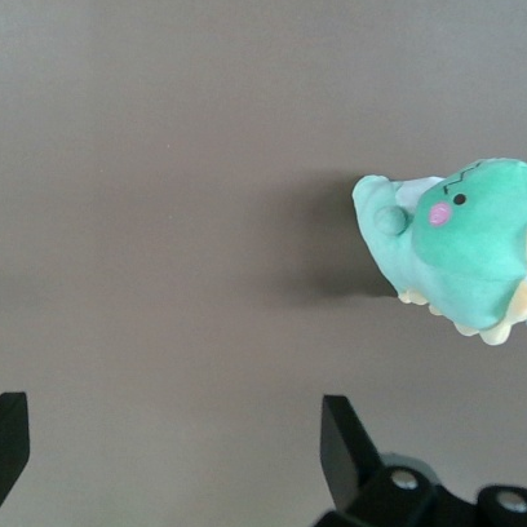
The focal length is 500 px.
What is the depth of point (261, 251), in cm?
50.4
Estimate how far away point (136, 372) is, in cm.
53.3
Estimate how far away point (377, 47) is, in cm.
45.7
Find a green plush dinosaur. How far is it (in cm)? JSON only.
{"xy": [474, 243], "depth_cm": 33.0}
